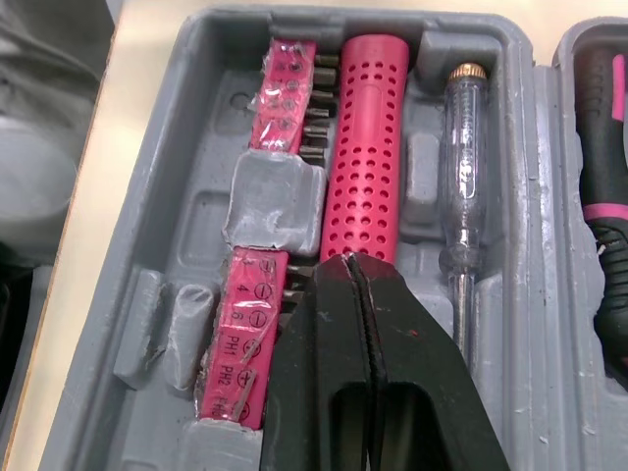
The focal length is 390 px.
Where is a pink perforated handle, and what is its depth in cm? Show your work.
Pixel: (365, 146)
Edges: (335, 146), (399, 150)
Span in the image = sqrt((399 - 335)^2 + (150 - 146)^2) = 64 px
Physical span ≈ 1.9 cm
Depth = focal length * physical span / span in the image = 390 * 1.9 / 64 = 11.6 cm
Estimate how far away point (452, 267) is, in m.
0.101
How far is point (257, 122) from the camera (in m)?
0.115
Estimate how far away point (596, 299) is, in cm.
8.8
